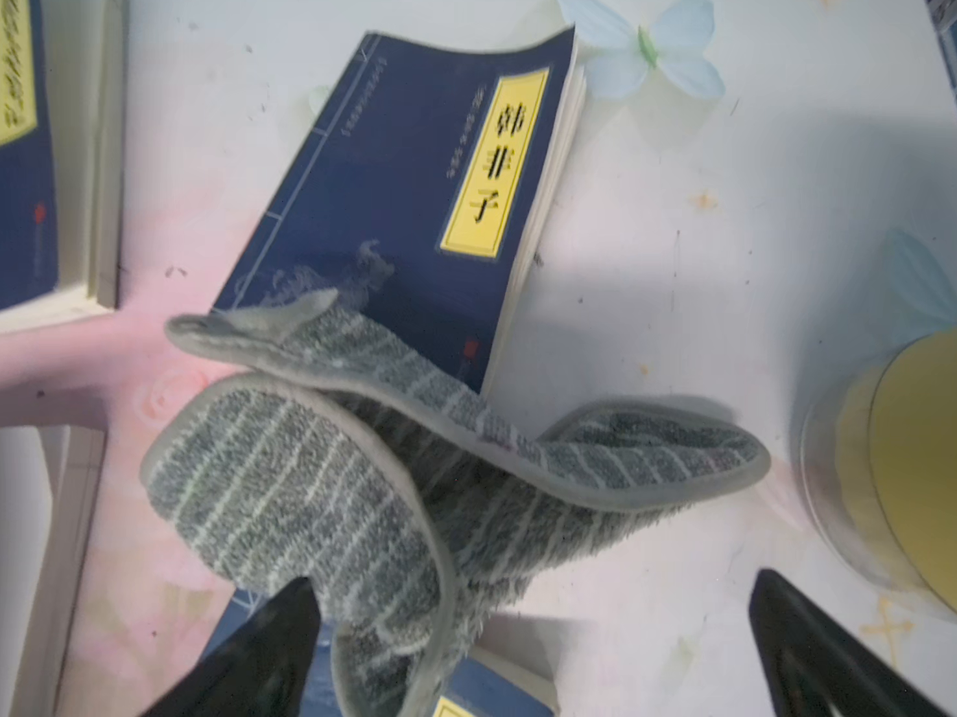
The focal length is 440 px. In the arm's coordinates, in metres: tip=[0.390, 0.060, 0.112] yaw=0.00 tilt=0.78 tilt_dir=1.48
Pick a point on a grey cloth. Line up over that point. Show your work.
Grey cloth: pixel (336, 467)
Where the gripper would land: (517, 554)
Gap right in the picture: about -0.054 m
Gap up in the picture: about 0.024 m
Picture right, in the arm's axes = (cos(yaw), sin(yaw)) = (cos(0.00), sin(0.00)) = (1.000, 0.000)
Picture up, in the arm's axes = (-sin(yaw), cos(yaw)) = (0.000, 1.000)
Move = gap right * picture right + gap up * picture up = -0.054 * (1.000, 0.000) + 0.024 * (0.000, 1.000) = (-0.054, 0.024) m
Goal = tip + move = (0.390, 0.060) + (-0.054, 0.024) = (0.336, 0.084) m
Length of the move = sqrt((-0.054)^2 + 0.024^2) = 0.059 m
Lined up already (within 0.02 m)? 0.059 >= 0.02, so no
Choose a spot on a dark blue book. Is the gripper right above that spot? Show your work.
Dark blue book: pixel (406, 216)
Where the gripper would land: (517, 554)
Gap right in the picture: about -0.052 m
Gap up in the picture: about 0.137 m
Picture right, in the arm's axes = (cos(yaw), sin(yaw)) = (cos(0.00), sin(0.00)) = (1.000, 0.000)
Picture up, in the arm's axes = (-sin(yaw), cos(yaw)) = (0.000, 1.000)
Move = gap right * picture right + gap up * picture up = -0.052 * (1.000, 0.000) + 0.137 * (0.000, 1.000) = (-0.052, 0.137) m
Goal = tip + move = (0.390, 0.060) + (-0.052, 0.137) = (0.338, 0.197) m
Length of the move = sqrt((-0.052)^2 + 0.137^2) = 0.147 m
Lined up (within 0.02 m)? 0.147 >= 0.02, so no
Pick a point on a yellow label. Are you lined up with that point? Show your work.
Yellow label: pixel (492, 178)
Where the gripper would land: (517, 554)
Gap right in the picture: about -0.010 m
Gap up in the picture: about 0.153 m
Picture right, in the arm's axes = (cos(yaw), sin(yaw)) = (cos(0.00), sin(0.00)) = (1.000, 0.000)
Picture up, in the arm's axes = (-sin(yaw), cos(yaw)) = (0.000, 1.000)
Move = gap right * picture right + gap up * picture up = -0.010 * (1.000, 0.000) + 0.153 * (0.000, 1.000) = (-0.010, 0.153) m
Goal = tip + move = (0.390, 0.060) + (-0.010, 0.153) = (0.380, 0.213) m
Length of the move = sqrt((-0.010)^2 + 0.153^2) = 0.153 m
Lined up (within 0.02 m)? 0.153 >= 0.02, so no
